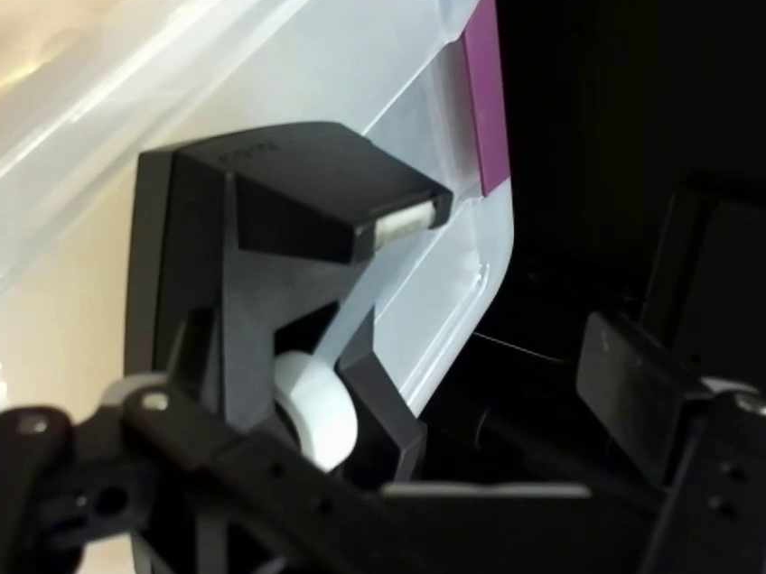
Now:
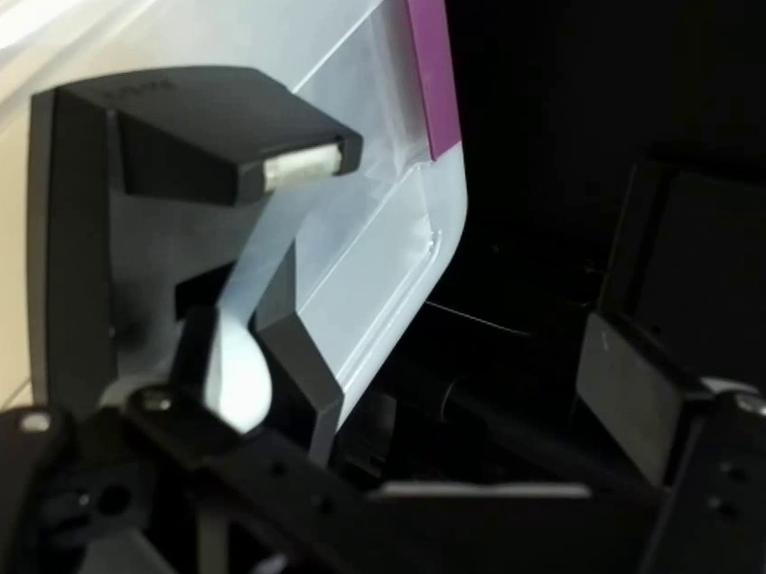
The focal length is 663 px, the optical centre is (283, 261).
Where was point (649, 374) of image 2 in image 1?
on the gripper
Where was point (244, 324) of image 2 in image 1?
[331, 365]
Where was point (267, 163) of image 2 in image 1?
[378, 223]
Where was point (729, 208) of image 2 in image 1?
out of view
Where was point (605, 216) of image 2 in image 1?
[644, 244]
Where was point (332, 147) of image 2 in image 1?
[428, 203]
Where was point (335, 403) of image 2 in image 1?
[416, 441]
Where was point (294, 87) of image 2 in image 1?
[361, 133]
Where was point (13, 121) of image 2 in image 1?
[120, 178]
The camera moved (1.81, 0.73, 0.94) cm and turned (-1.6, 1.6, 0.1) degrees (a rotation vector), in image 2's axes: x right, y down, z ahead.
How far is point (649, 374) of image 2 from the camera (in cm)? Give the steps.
Match in image 1: it moves with the camera, so can't triangulate
Depth by eye ≈ 13.3 cm
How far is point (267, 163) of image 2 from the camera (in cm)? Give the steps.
Match in image 1: (378, 223)
Lens distortion: small
Corrected for the turn = (378, 223) rotated by (1.6, -1.6, -0.1) degrees = (359, 204)
Disparity in x = 359 - 267 = 92 px
Pixels from centre = 359 - 283 = 76 px
Depth = (focal length × move right - pixels from centre × move ahead) / disparity = (663 × 1.81 - 76 × 0.94) / 92 = (1200.03 - 71.44) / 92 = 1128.59 / 92 = 12.3 cm
